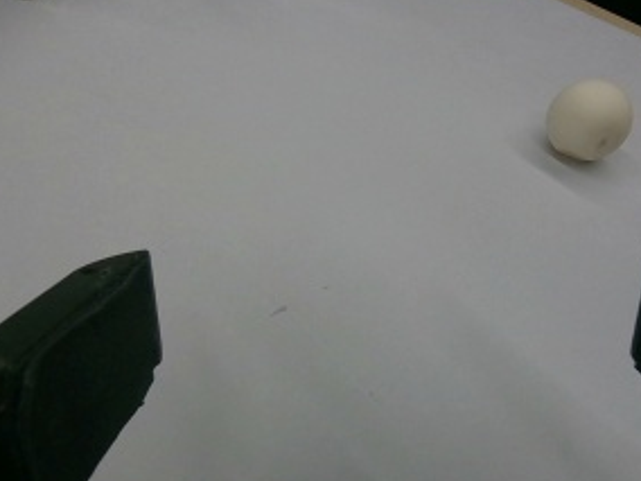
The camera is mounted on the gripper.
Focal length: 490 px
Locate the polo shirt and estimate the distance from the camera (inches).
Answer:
Polo shirt not visible
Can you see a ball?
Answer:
Yes
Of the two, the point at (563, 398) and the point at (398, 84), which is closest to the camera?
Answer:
point at (563, 398)
